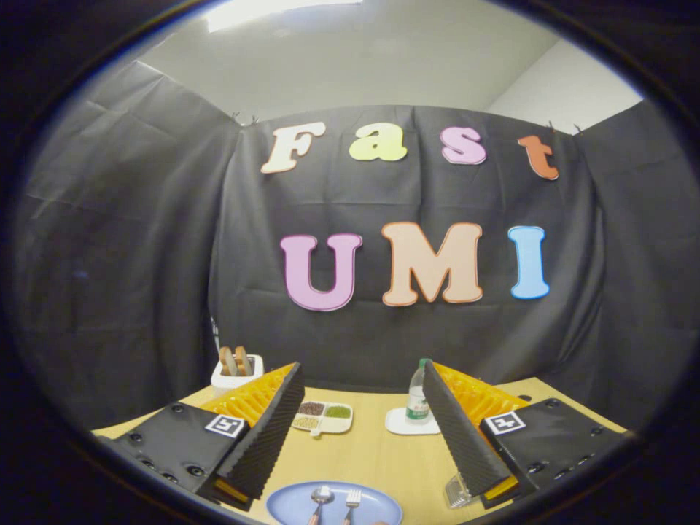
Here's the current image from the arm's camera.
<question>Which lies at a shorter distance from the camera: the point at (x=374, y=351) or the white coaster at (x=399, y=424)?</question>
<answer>The white coaster at (x=399, y=424).</answer>
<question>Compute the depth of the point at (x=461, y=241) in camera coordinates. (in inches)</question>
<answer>Around 29.0 in.</answer>
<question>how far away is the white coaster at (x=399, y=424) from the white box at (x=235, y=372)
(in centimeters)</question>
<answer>Around 43.3 cm.</answer>
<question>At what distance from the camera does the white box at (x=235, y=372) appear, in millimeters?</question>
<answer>Around 473 mm.</answer>
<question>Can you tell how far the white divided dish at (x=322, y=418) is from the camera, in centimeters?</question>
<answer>Around 47.6 cm.</answer>
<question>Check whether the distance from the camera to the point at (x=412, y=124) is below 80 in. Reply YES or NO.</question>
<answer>YES.</answer>
